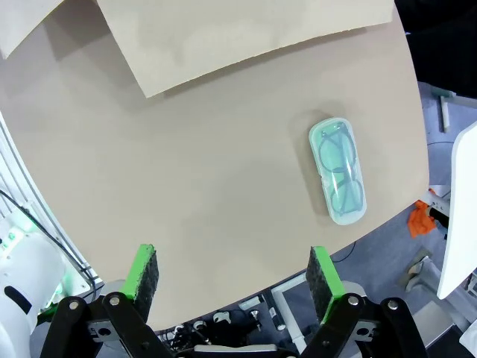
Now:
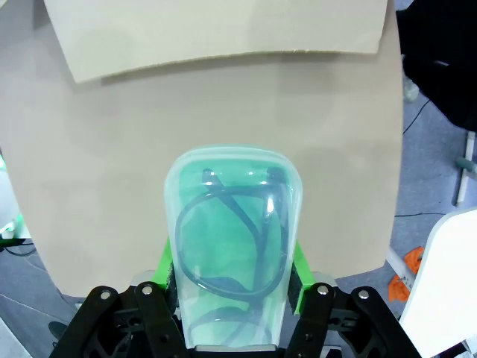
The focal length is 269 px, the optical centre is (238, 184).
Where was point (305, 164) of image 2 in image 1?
[356, 123]
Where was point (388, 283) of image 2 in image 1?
[407, 221]
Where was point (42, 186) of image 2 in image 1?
[111, 225]
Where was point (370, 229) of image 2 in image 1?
[410, 163]
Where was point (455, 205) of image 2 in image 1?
[443, 131]
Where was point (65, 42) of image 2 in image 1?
[133, 57]
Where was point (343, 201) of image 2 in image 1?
[389, 145]
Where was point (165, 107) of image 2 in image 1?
[236, 105]
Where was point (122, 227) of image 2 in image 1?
[213, 235]
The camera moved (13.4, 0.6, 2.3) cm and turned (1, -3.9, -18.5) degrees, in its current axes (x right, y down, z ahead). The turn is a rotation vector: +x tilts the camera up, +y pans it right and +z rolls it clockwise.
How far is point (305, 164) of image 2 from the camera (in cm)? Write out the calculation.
Match in image 1: (356, 123)
Lens distortion: too large to triangulate
Depth ≈ 33.1 cm
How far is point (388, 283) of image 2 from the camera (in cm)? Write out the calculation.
Match in image 1: (407, 221)
Lens distortion: too large to triangulate
Depth ≈ 138.8 cm
